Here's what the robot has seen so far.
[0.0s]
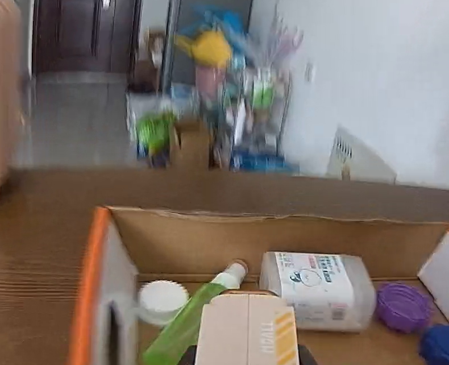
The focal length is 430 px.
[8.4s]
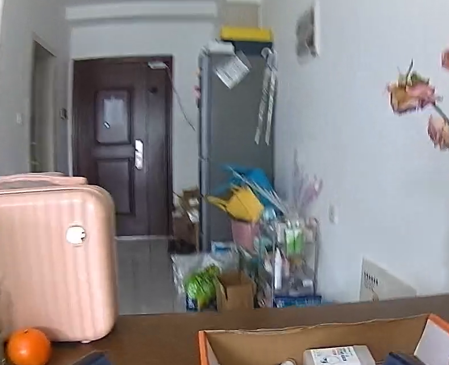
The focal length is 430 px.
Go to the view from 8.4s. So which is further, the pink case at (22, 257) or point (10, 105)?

point (10, 105)

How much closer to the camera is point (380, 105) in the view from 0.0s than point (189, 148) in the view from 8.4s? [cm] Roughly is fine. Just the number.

357

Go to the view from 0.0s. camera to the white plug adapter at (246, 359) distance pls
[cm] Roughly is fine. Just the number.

12

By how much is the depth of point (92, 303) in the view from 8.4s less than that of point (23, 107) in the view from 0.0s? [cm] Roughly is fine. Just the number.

273

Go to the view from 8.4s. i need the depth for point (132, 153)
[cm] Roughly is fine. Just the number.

479

